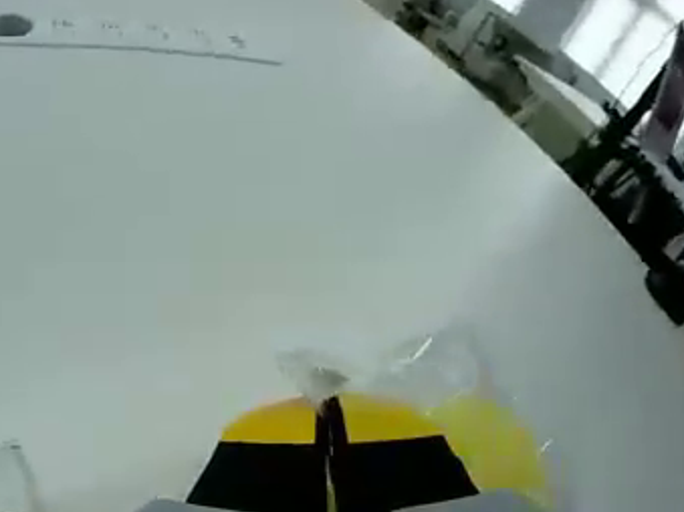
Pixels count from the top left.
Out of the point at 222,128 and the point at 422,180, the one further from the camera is the point at 422,180.
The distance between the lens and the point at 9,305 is 12.1 cm.
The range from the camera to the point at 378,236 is 25.8 cm.
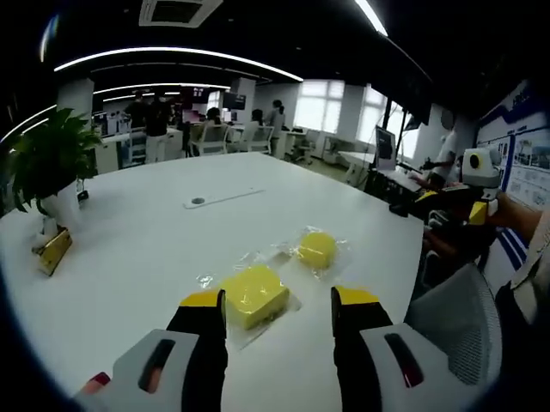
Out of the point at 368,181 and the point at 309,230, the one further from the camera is the point at 368,181.
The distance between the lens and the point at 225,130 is 271.3 cm.
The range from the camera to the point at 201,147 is 255.7 cm.
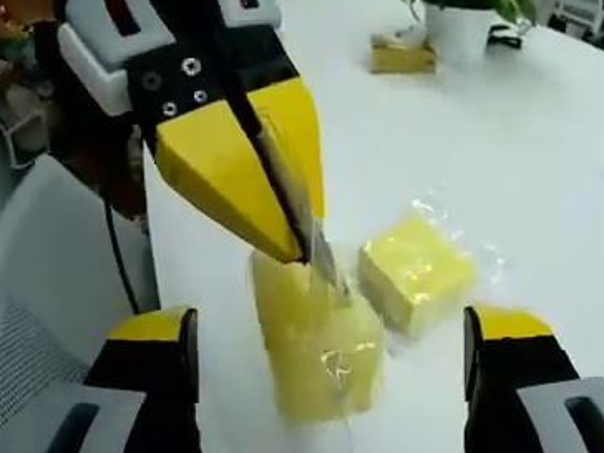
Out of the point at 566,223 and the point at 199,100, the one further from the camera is the point at 566,223.
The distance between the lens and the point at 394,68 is 61.6 cm.
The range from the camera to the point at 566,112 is 46.6 cm.
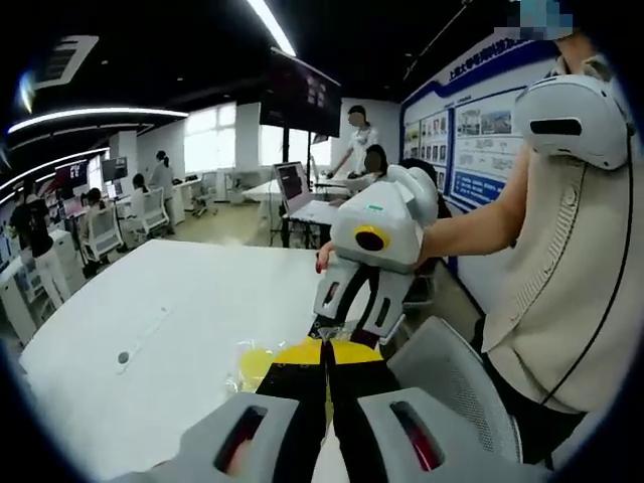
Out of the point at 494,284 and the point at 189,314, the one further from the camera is the point at 494,284.
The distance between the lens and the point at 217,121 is 422.1 cm.
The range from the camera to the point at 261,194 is 218.7 cm.
